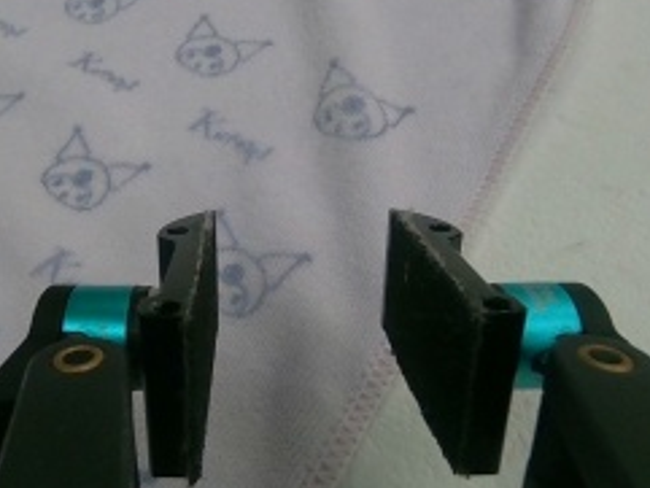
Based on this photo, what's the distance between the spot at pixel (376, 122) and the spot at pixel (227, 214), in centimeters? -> roughly 5.1 cm
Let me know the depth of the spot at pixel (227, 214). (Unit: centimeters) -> roughly 15.2 cm
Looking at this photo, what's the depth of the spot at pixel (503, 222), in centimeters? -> roughly 15.3 cm
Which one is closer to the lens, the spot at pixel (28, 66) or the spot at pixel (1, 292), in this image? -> the spot at pixel (1, 292)
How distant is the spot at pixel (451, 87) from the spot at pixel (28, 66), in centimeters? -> roughly 13.5 cm
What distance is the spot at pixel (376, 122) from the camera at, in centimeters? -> roughly 17.0 cm
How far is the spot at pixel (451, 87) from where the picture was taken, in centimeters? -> roughly 17.8 cm
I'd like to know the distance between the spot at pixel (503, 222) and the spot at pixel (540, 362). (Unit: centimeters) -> roughly 7.7 cm
